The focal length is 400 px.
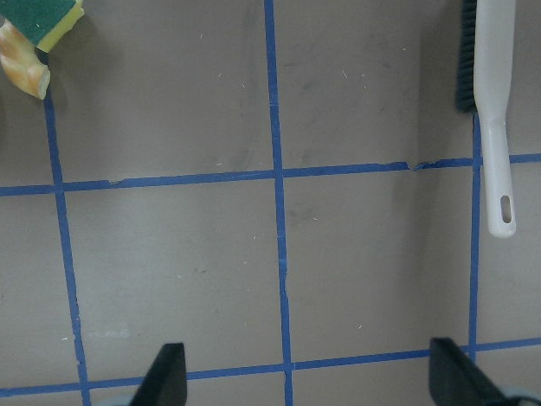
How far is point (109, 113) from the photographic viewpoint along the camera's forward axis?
1.437 feet

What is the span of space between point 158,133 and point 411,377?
0.43 m

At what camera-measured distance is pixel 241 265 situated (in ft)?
1.55

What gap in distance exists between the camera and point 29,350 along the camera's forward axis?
0.47 m

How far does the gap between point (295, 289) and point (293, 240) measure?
0.201 feet

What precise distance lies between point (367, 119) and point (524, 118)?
189 mm

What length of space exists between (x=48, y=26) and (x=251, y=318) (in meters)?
0.38

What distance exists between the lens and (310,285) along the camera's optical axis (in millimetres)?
483

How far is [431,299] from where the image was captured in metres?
0.50

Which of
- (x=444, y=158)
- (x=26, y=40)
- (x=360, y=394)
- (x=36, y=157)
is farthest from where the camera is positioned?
(x=360, y=394)

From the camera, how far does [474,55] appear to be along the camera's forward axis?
1.351 feet

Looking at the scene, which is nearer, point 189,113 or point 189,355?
point 189,113

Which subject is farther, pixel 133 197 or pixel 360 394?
pixel 360 394

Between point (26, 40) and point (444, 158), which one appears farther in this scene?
point (444, 158)

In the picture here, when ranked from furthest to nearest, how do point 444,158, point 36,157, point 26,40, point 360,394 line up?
point 360,394, point 444,158, point 36,157, point 26,40

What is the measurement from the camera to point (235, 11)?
0.43 meters

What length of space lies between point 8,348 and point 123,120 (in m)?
0.30

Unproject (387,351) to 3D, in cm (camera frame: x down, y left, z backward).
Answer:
(18.8, -14.7, -50.4)

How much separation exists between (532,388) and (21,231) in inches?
26.34

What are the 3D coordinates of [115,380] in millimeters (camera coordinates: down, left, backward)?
(215, 187, -485)

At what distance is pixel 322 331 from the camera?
1.620 feet

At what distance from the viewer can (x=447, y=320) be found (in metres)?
0.50

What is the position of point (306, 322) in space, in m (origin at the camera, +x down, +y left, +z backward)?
(0.146, -0.045, -0.491)
